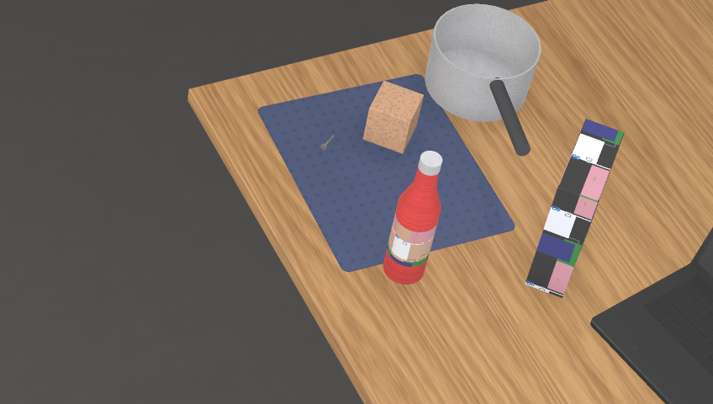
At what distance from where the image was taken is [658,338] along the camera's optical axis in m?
2.47

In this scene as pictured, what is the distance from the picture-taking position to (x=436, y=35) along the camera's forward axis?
2744mm

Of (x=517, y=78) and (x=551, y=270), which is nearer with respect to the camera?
(x=551, y=270)

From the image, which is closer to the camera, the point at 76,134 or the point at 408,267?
the point at 408,267

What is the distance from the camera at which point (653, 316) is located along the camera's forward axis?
2491 millimetres

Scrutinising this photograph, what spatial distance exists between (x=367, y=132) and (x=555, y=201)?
38.3cm

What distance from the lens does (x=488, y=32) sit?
2798mm

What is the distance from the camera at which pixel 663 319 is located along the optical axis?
249.0 centimetres

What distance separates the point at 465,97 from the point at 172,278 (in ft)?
3.54

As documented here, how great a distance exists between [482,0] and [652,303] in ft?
6.17

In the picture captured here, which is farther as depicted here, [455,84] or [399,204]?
[455,84]

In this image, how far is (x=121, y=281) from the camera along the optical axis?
11.606ft

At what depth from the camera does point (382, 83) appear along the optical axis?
274.6 centimetres

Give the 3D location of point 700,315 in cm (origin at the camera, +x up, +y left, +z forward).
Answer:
(-16.3, -49.5, 250.6)

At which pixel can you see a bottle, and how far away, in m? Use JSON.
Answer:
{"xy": [414, 224], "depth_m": 2.384}

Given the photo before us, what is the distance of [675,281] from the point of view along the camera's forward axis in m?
2.54

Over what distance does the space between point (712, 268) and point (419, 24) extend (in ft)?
5.77

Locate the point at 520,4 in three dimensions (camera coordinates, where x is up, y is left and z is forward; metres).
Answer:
(0.485, -0.404, 4.283)
